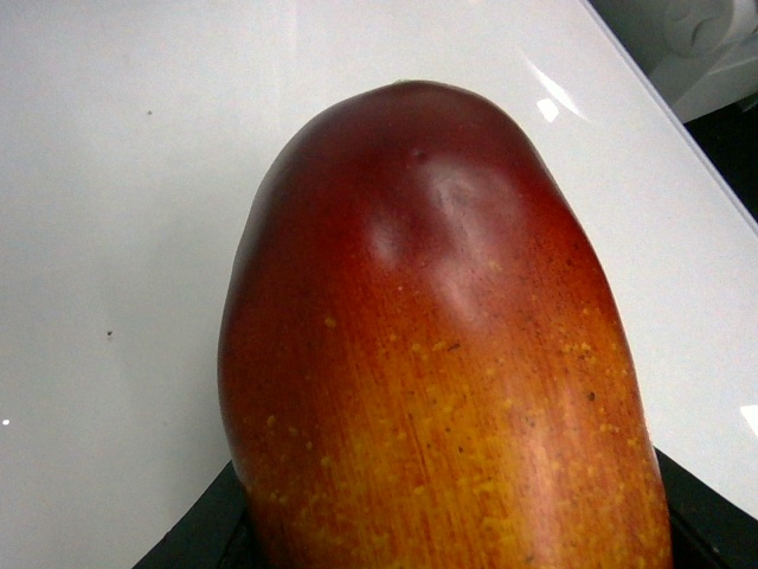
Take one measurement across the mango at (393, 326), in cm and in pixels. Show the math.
True span ~ 5.8 cm
Opposite edges: (223, 326), (621, 326)
Apparent span = 621 - 223 = 398 px
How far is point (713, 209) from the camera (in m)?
0.183
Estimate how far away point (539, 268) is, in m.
0.065
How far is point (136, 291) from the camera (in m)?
0.124
